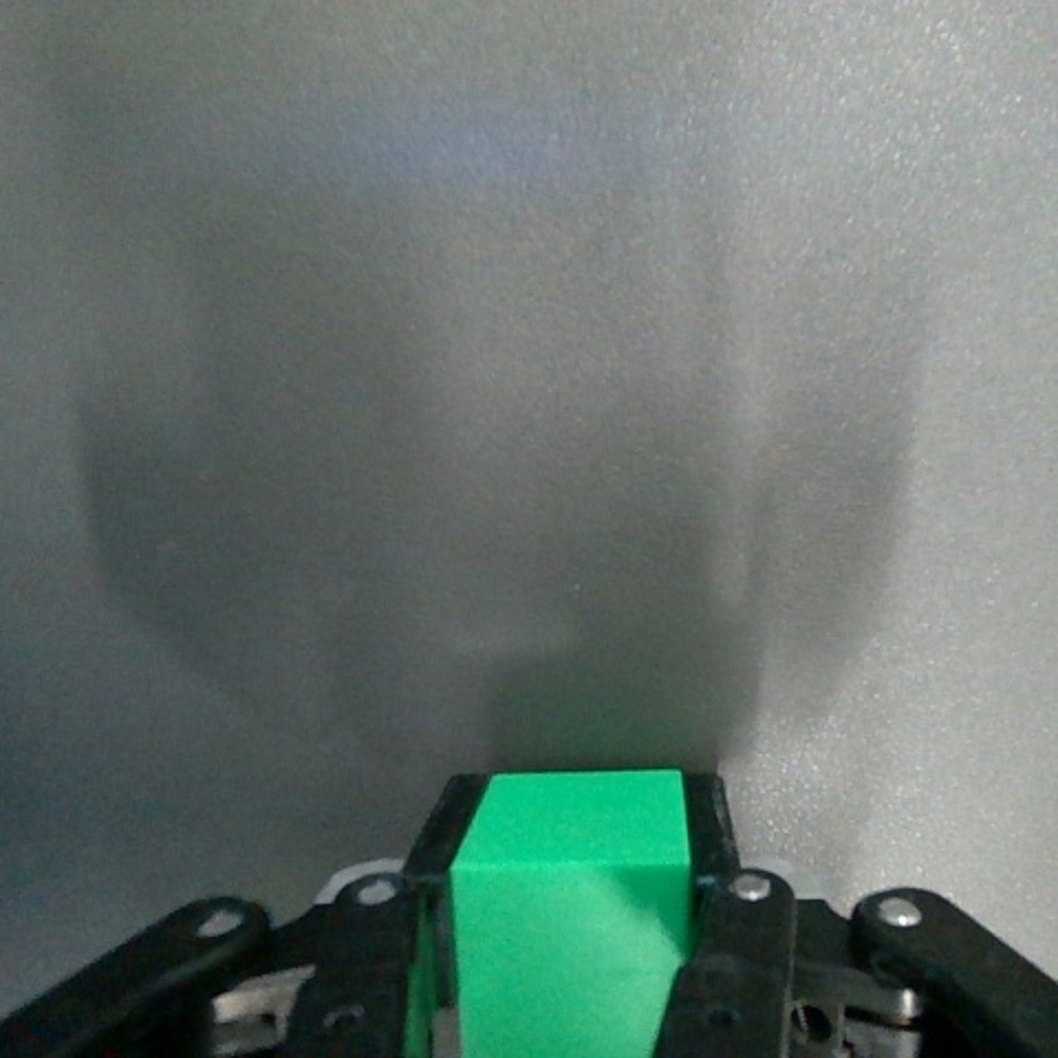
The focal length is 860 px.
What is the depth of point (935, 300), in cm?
13.4
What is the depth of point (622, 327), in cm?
13.7
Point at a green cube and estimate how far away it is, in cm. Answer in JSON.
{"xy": [569, 876], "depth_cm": 11.6}
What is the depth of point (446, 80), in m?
0.128
